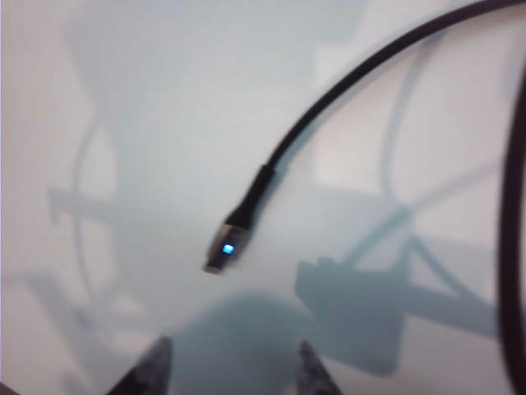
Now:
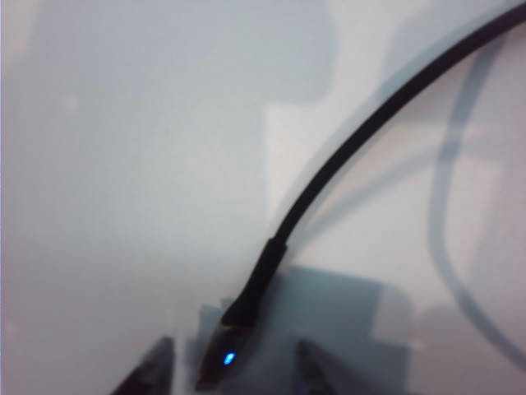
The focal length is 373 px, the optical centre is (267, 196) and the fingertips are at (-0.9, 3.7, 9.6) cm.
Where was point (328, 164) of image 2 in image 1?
[307, 114]
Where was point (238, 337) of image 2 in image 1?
[236, 234]
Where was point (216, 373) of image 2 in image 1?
[219, 260]
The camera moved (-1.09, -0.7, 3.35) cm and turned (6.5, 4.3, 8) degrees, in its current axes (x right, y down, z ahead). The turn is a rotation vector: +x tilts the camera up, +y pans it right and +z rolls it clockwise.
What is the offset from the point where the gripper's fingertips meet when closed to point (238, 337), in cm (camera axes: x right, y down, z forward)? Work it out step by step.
In image 1: (236, 234)
Lens distortion: small
Corrected for the turn = (236, 234) rotated by (-6.5, -4.3, -8) degrees = (216, 284)
Parallax in y = 284 - 337 = -53 px
Pixels from centre = 284 - 196 = 88 px
Depth = (focal length * move down - pixels from centre * move ahead) / parallax = (373 * (-0.7) - 88 * 3.35) / (-53) = (-261.1 - 294.8) / (-53) = -555.9 / (-53) = 10.5 cm
Right of the camera = (x - centre x) * depth / focal length = (238 - 267) * 10.5 / 373 = -0.8 cm
Down from the camera = (y - centre y) * depth / focal length = (337 - 196) * 10.5 / 373 = 4.0 cm
From the fingertips = (right, down, depth) - fingertips = (-0.8, 4.0, 10.5) - (-0.9, 3.7, 9.6) = (0.1, 0.3, 0.9) cm
If I closed now, would that point be between the fingertips? maybe
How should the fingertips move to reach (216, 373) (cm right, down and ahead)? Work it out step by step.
In image 1: (219, 260)
Lens distortion: small
Corrected for the turn = (219, 260) rotated by (-6.5, -4.3, -8) degrees = (201, 314)
Parallax in y = 314 - 373 = -59 px
Pixels from centre = 314 - 196 = 118 px
Depth = (focal length * move down - pixels from centre * move ahead) / parallax = (373 * (-0.7) - 118 * 3.35) / (-59) = (-261.1 - 395.3) / (-59) = -656.4 / (-59) = 11.1 cm
Right of the camera = (x - centre x) * depth / focal length = (216 - 267) * 11.1 / 373 = -1.5 cm
Down from the camera = (y - centre y) * depth / focal length = (373 - 196) * 11.1 / 373 = 5.3 cm
From the fingertips = (right, down, depth) - fingertips = (-1.5, 5.3, 11.1) - (-0.9, 3.7, 9.6) = (-0.6, 1.6, 1.5) cm
If I closed now, would that point be between the fingertips? no
